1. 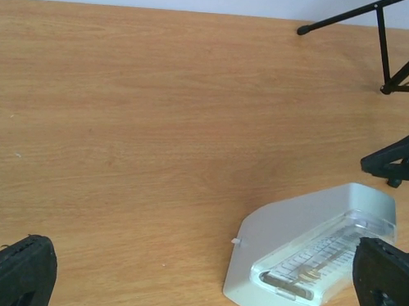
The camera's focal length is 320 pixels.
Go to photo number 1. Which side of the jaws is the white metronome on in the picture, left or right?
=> right
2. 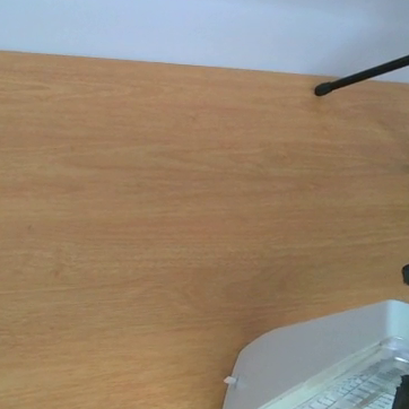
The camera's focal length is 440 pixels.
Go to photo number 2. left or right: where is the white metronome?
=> right
